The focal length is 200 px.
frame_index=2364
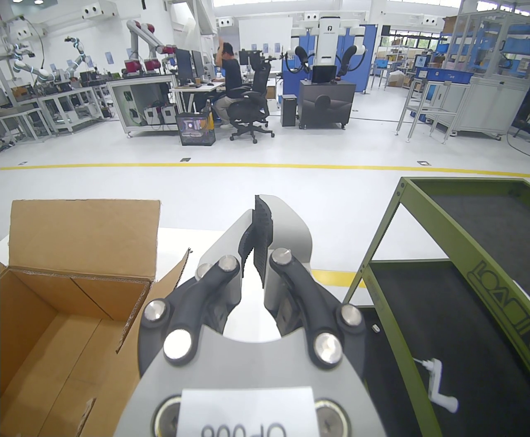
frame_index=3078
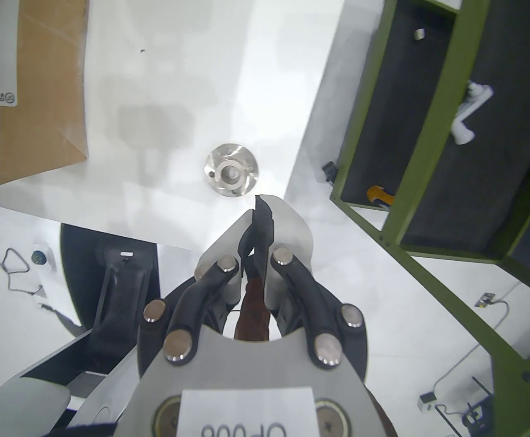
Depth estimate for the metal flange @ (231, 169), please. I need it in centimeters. Maybe 20 centimetres.
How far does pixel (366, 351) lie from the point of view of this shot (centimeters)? It's 6 centimetres away.
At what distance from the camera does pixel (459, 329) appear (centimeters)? I'd estimate 125 centimetres.
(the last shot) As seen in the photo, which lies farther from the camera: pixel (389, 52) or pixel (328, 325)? It's pixel (389, 52).
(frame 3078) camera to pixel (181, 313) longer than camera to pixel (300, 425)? Yes.
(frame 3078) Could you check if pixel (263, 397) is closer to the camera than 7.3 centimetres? Yes.
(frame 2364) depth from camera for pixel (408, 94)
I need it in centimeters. Estimated at 259 centimetres.
